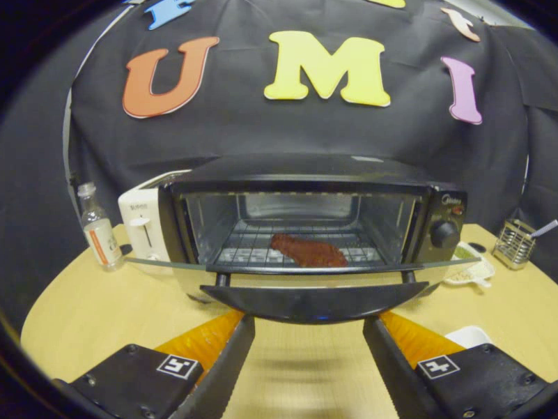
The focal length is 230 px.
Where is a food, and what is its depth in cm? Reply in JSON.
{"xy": [313, 254], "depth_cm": 31.4}
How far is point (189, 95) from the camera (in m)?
0.44
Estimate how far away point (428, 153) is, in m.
0.59
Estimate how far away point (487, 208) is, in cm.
69.5
